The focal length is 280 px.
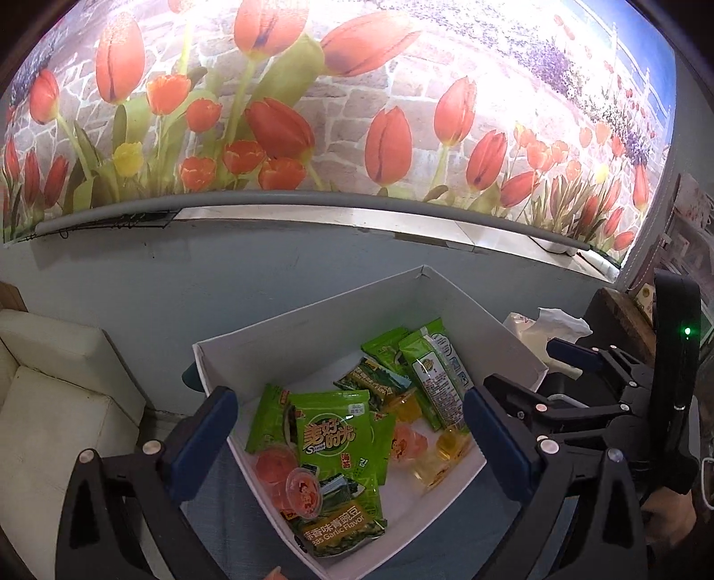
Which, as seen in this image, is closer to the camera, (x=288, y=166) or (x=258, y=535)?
(x=258, y=535)

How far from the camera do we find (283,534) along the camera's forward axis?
0.110 meters

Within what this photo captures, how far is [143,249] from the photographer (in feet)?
1.143

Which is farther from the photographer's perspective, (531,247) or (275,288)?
(531,247)

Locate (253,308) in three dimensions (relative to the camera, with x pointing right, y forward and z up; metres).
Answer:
(-0.171, 0.453, 0.000)

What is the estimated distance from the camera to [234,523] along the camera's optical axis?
0.184 metres

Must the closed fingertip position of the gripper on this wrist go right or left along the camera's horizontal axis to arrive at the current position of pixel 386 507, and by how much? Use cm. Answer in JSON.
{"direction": "right", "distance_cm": 3.5}

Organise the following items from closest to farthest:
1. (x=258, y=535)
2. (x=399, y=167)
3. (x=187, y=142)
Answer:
(x=258, y=535), (x=187, y=142), (x=399, y=167)

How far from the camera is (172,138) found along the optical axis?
0.223 m

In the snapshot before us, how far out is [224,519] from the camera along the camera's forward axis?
0.604 feet

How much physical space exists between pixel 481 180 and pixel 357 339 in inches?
11.24

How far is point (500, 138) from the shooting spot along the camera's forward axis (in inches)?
11.21

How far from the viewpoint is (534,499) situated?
0.144 ft

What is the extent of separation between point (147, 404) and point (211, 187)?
0.804 m

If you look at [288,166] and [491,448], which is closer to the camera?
[491,448]

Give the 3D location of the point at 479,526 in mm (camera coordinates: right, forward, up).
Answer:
(141, 207, -241)

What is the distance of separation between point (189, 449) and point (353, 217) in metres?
0.384

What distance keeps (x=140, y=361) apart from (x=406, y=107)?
0.751 m

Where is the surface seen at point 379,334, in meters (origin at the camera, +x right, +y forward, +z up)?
(0.036, 0.370, -0.035)

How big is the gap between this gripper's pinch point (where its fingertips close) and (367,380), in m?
0.188

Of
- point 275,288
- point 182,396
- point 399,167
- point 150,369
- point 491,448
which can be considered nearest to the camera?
point 491,448

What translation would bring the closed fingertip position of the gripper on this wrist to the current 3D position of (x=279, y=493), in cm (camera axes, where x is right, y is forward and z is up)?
(-6.2, 6.0, -12.4)

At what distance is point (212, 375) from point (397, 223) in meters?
0.335

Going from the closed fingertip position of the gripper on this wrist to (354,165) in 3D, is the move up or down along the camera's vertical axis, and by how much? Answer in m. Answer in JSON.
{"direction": "up", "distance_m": 0.206}

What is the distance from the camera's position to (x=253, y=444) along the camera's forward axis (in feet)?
0.795

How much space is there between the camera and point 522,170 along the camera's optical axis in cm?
32.2

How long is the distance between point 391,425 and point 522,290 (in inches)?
16.19
